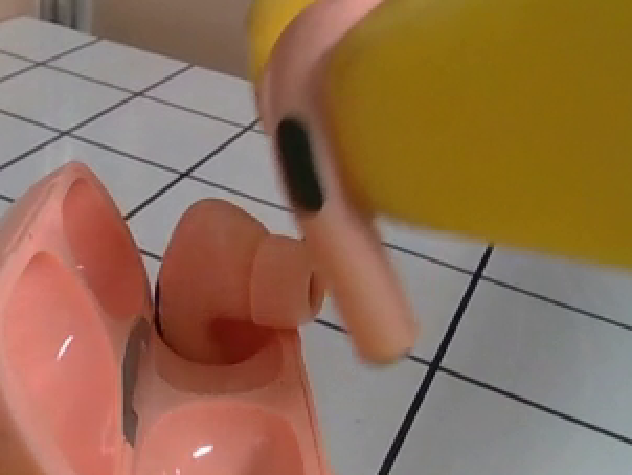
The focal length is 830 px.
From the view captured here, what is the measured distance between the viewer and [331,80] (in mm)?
66

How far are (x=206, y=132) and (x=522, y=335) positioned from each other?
0.919 feet

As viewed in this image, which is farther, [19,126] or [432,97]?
[19,126]

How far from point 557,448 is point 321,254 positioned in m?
0.353

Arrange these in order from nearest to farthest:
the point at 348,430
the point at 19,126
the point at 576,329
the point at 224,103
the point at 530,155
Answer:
the point at 530,155, the point at 348,430, the point at 576,329, the point at 19,126, the point at 224,103

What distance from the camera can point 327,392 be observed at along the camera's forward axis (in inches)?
15.58

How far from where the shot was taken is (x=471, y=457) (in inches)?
14.86

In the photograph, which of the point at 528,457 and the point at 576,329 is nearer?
the point at 528,457

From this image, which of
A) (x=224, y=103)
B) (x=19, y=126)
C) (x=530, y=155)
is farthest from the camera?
(x=224, y=103)

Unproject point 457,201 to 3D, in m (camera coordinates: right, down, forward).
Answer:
(0.011, -0.003, 0.066)

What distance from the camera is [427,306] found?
47.3 centimetres

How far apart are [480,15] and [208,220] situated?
52mm

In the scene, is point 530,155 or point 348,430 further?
point 348,430

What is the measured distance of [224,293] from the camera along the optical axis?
0.325ft

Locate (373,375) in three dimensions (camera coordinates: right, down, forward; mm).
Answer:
(27, 67, 413)

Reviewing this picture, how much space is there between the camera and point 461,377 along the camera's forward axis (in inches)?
16.72

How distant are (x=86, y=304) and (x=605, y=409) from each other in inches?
15.17

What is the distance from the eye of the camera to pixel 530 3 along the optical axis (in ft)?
0.187

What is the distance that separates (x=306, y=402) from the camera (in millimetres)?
88

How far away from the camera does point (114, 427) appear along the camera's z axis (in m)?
0.074

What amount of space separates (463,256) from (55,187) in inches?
17.93

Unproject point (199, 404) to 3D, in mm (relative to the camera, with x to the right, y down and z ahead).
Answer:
(-12, 17, 85)

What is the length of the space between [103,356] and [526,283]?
1.494 ft
